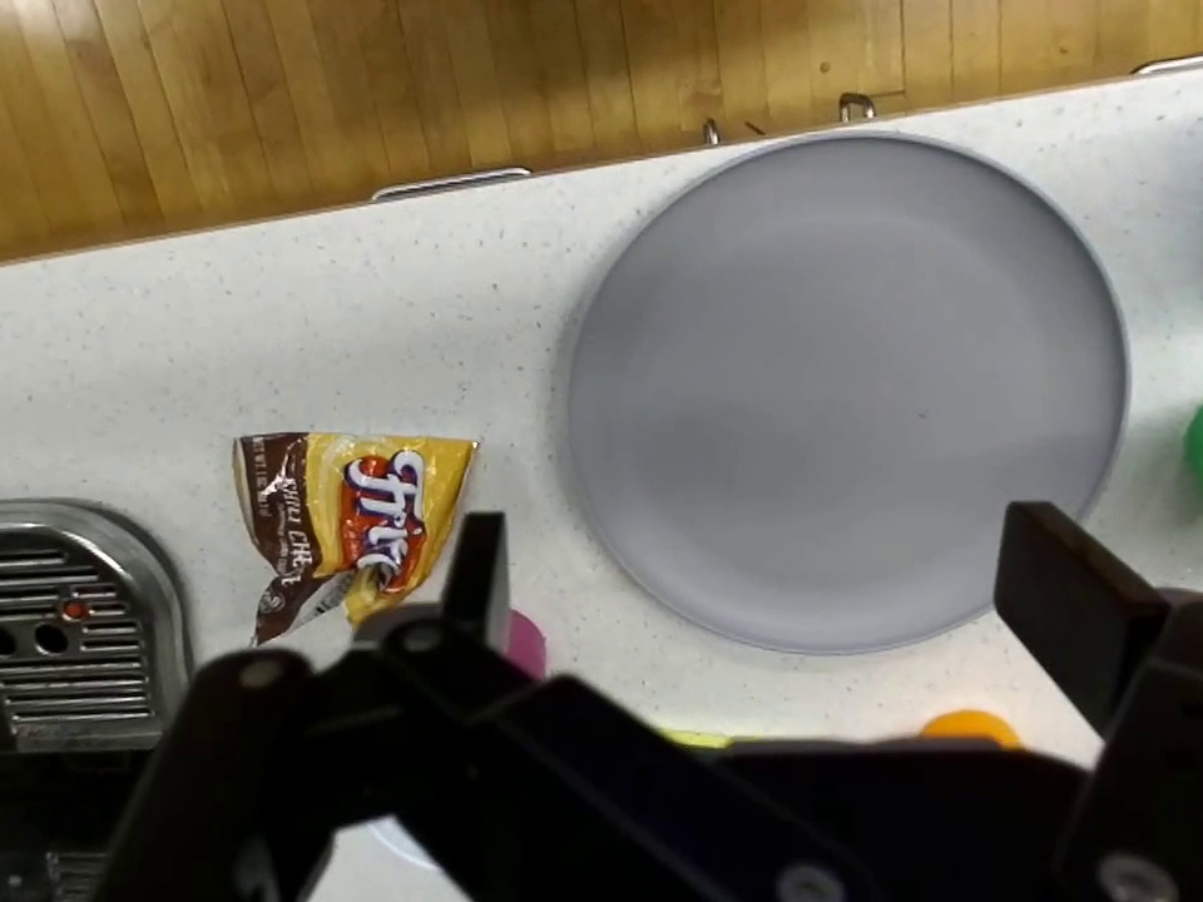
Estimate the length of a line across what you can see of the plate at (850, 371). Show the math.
Actual span ≈ 26.3 cm
Edge pixels: (642, 586), (1042, 196)
Span in the image = √((1042 − 642)² + (586 − 196)²) = 559 px
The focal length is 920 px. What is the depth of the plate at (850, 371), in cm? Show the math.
Distance from the camera = focal length × actual span / span in the image = 920 × 26.3 / 559 = 43.3 cm
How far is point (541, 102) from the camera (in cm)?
125.1
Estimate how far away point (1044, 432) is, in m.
0.44
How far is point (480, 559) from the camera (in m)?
0.14
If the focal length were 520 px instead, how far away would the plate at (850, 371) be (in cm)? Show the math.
Distance from the camera = focal length × actual span / span in the image = 520 × 26.3 / 559 = 24.5 cm
